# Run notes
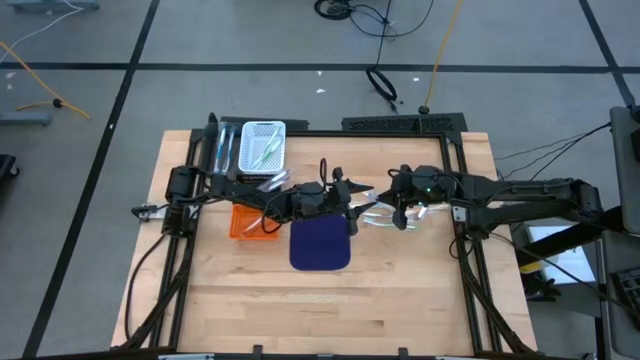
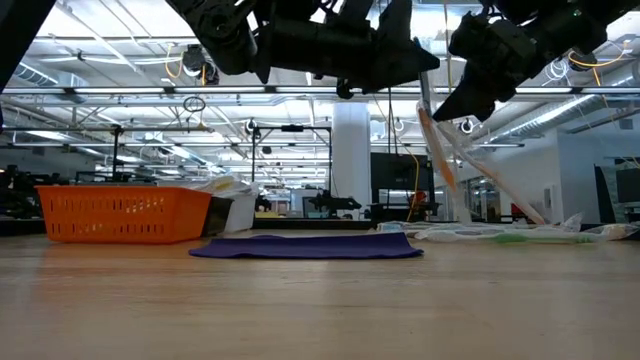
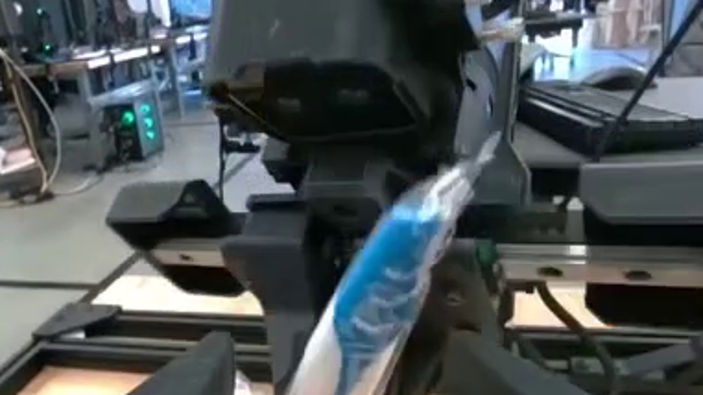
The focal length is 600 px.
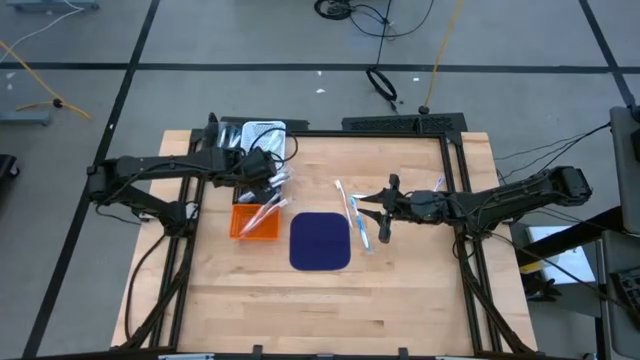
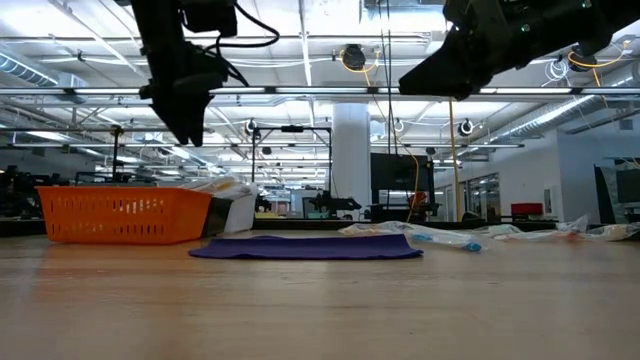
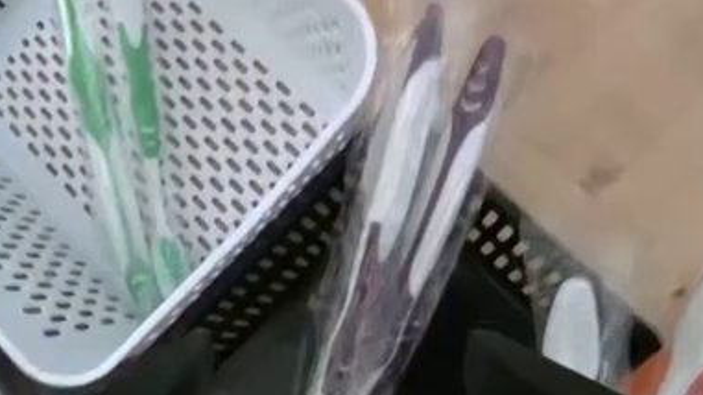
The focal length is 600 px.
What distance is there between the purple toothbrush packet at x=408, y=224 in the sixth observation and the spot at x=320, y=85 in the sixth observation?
0.090 m
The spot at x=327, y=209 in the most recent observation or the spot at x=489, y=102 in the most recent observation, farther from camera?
the spot at x=327, y=209 in the most recent observation
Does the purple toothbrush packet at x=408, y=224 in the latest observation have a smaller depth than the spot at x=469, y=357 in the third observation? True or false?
false
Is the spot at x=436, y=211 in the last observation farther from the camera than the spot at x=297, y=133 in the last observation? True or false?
false
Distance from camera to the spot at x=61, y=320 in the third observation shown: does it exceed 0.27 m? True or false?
true
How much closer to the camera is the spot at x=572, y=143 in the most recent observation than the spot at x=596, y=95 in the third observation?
0.704 m
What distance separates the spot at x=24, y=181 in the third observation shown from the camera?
4.055 m
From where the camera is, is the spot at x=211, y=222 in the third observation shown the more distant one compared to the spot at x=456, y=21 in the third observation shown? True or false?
true
